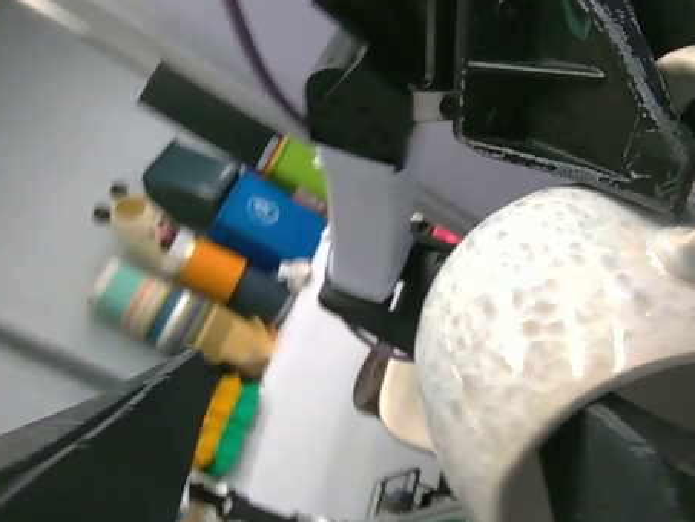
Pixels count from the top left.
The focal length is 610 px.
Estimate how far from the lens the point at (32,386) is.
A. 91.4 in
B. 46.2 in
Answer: A
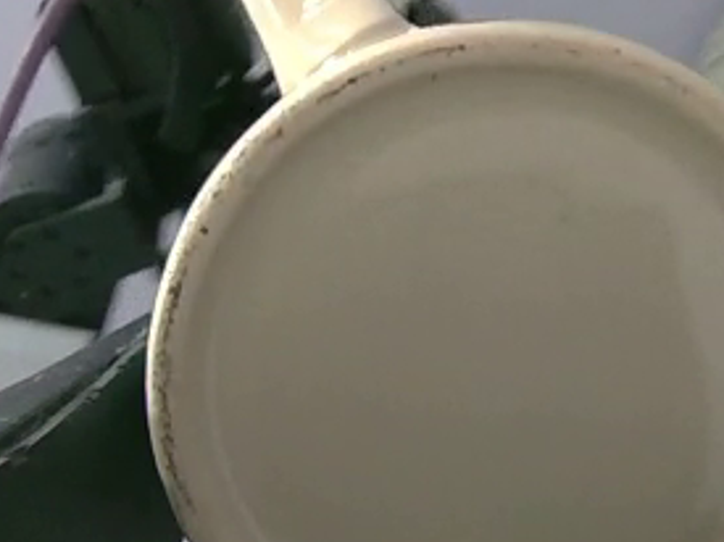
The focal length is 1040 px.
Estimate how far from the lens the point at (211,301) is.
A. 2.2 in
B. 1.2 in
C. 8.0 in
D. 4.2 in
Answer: D
